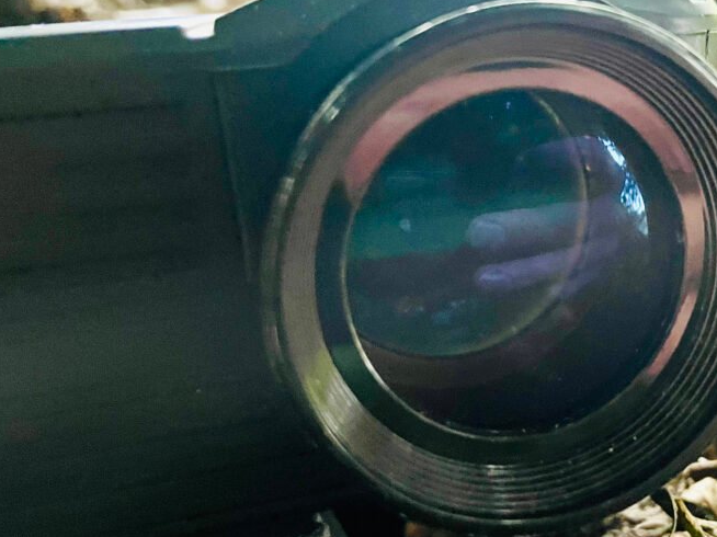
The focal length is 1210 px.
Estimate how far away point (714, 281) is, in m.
0.123
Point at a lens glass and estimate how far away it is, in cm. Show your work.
Location: (505, 262)
Edges: (331, 343), (671, 189)
Apparent size = √((671 - 331)² + (343 - 189)²) = 373 px
Actual size ≈ 4.0 cm
Distance from the camera = focal length × actual size / apparent size = 1210 × 4.0 / 373 = 13.0 cm
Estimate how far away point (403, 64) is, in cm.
10.3
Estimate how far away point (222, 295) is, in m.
0.115
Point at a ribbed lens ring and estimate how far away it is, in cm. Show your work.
Location: (701, 343)
Edges: (503, 527), (670, 38)
Apparent size = √((670 - 503)² + (527 - 38)²) = 517 px
Actual size ≈ 5.0 cm
Distance from the camera = focal length × actual size / apparent size = 1210 × 5.0 / 517 = 11.7 cm
